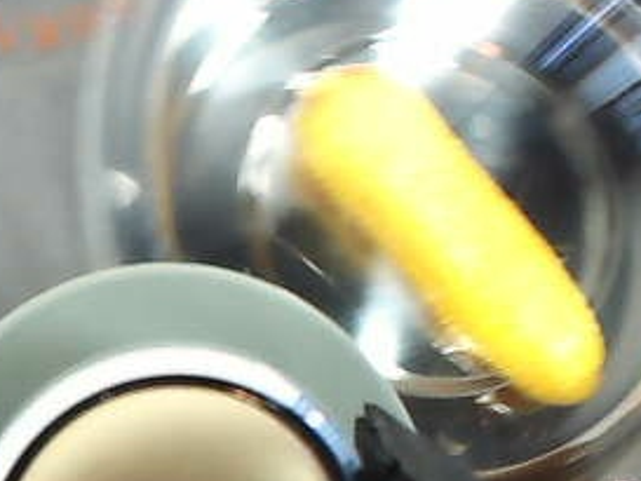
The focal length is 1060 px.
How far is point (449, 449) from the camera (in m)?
0.342
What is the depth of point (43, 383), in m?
0.123
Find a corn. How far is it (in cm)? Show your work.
Location: (383, 165)
Edges: (315, 83), (580, 400)
Size in pixels = √((580 − 315)² + (400 − 83)²) = 413 px
True size ≈ 12.5 cm
Distance from the camera = focal length × true size ÷ size in pixels = 1060 × 12.5 ÷ 413 = 32.1 cm
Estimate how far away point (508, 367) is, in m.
0.331
